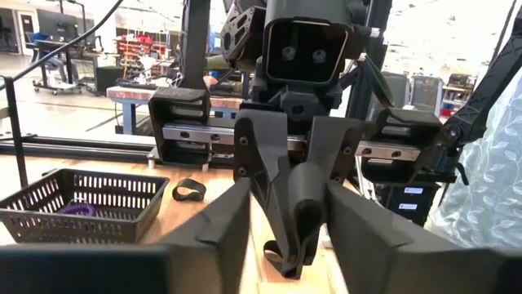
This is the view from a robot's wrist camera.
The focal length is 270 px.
need to line up on the purple coil, how much each way
I need it in inches. Positive means right and down.
(-10.2, 5.5)
Work out how far the gripper fingertips are from the black strap near (188,183). I need it in inches.
13.4
After a 4 inches push forward along its pointing axis, is the end effector still shy of the purple coil?
yep
